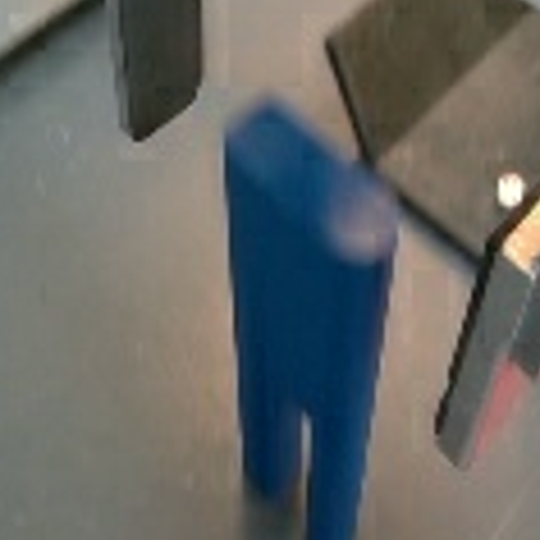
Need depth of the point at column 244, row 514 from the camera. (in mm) 216 mm
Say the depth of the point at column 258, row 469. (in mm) 213 mm
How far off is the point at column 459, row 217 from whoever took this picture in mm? 271 mm
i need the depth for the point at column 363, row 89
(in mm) 282 mm
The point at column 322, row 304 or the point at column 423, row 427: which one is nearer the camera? the point at column 322, row 304
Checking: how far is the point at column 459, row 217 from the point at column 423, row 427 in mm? 69 mm
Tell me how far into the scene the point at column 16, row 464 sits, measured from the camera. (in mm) 225 mm
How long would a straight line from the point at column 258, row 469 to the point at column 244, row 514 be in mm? 13 mm
